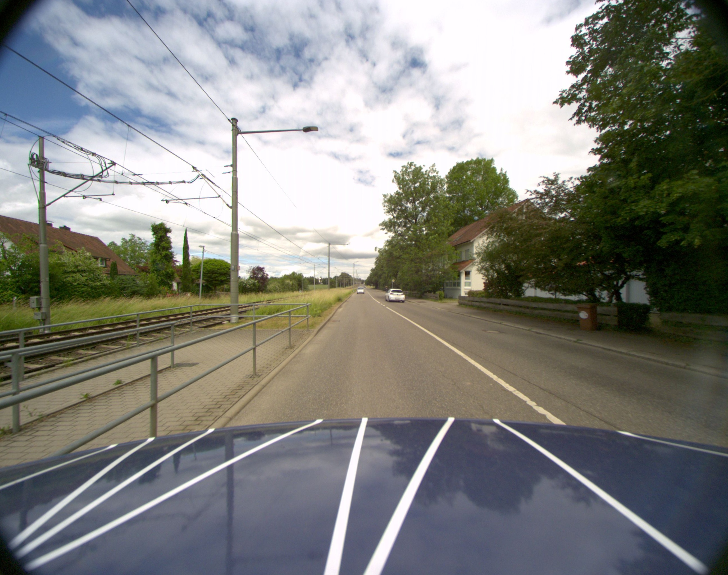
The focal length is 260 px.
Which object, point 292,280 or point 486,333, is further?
point 292,280

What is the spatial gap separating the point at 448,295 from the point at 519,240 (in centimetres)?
2499

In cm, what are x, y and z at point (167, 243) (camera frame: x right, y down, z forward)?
(-2208, -520, 2855)

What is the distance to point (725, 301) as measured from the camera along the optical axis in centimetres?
586

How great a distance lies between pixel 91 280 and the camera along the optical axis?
65.3 ft

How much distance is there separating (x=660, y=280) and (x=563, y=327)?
3619mm

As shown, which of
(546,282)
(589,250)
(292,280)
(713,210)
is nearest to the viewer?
(713,210)

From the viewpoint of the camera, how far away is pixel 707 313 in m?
6.22

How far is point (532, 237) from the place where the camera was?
972 cm

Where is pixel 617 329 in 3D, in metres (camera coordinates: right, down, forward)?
(8.41, 1.30, 8.54)

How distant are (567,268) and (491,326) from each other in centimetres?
355

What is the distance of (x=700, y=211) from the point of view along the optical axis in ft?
17.4

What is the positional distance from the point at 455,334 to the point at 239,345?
7.03m

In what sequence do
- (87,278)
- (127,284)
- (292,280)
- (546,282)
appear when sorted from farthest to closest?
(292,280), (127,284), (87,278), (546,282)

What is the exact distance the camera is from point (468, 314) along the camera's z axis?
15.6 meters

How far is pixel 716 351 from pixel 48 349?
19041 mm

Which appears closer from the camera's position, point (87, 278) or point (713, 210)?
point (713, 210)

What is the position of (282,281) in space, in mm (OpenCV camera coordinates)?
(-22050, -2294, 68326)

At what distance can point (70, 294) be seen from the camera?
18.3 metres

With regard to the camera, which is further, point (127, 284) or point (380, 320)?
point (127, 284)

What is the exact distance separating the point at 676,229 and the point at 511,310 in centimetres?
901

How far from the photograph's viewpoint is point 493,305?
51.7ft

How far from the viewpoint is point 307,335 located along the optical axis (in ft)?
28.2
